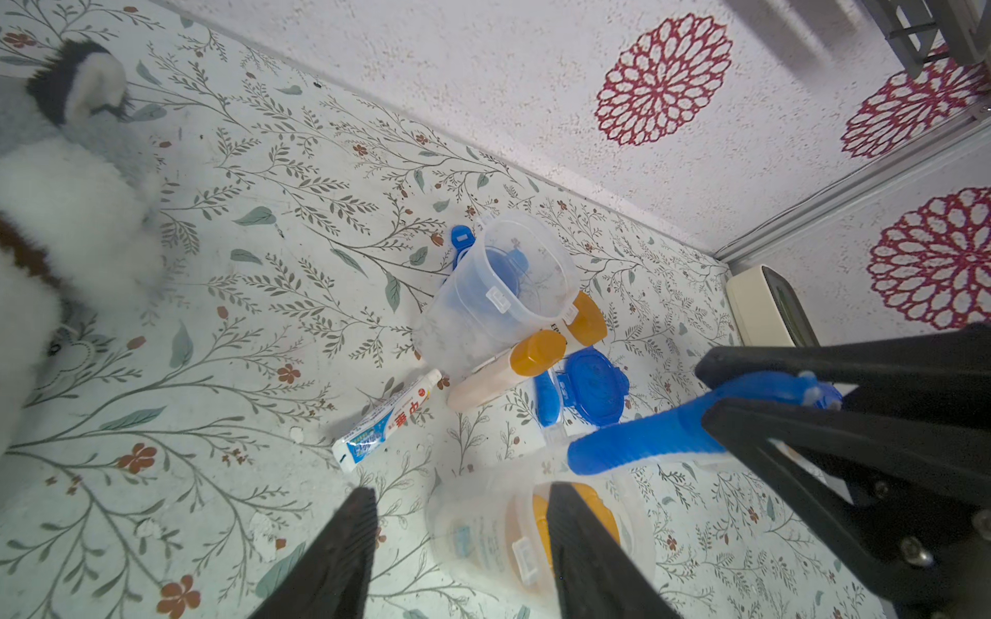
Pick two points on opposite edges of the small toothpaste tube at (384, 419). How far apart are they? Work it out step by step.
Physical span: about 10.1 cm
Opposite edges: (337, 461), (439, 372)
Apparent span = sqrt((439 - 337)^2 + (461 - 372)^2) = 135 px
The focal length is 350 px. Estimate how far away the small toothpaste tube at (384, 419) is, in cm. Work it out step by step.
Depth = focal length * physical span / apparent span = 350 * 10.1 / 135 = 26.2 cm
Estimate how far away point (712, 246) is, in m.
0.793
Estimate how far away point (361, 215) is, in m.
0.346
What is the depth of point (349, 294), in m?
0.307
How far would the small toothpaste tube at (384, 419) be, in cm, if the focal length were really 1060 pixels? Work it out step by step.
Depth = focal length * physical span / apparent span = 1060 * 10.1 / 135 = 79.3 cm
